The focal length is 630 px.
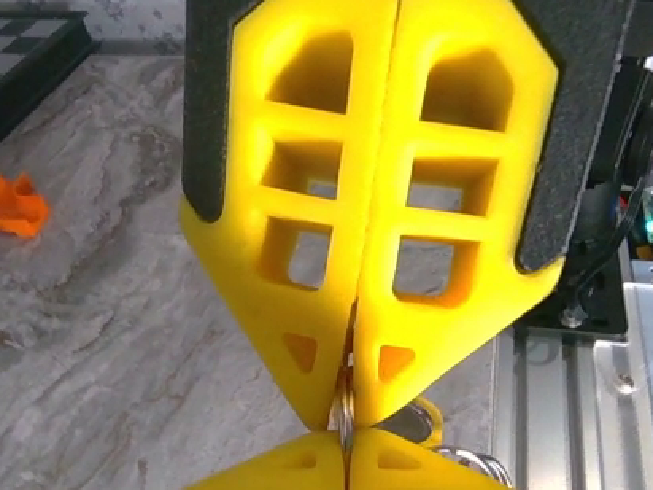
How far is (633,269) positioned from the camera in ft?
1.409

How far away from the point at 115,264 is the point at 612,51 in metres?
0.467

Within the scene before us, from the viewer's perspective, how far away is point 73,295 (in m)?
0.472

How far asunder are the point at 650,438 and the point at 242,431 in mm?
235

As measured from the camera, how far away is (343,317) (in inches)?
3.31

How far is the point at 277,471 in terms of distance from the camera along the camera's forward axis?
0.078m

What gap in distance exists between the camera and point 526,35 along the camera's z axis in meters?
0.071

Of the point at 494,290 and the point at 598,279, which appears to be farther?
the point at 598,279

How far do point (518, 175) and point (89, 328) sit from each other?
42.5 cm

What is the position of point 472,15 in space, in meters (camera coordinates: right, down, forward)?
(0.017, -0.026, 0.071)

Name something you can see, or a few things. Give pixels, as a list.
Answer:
- keyring [343,408]

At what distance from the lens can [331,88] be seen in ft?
0.289

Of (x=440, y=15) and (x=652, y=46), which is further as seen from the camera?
(x=652, y=46)

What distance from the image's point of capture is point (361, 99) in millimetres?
75

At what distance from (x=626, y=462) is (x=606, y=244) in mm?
147

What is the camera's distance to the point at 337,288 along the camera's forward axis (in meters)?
0.083

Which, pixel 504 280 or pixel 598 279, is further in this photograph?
pixel 598 279

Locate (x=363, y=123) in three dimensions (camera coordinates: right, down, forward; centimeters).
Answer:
(0.4, -1.5, 7.6)
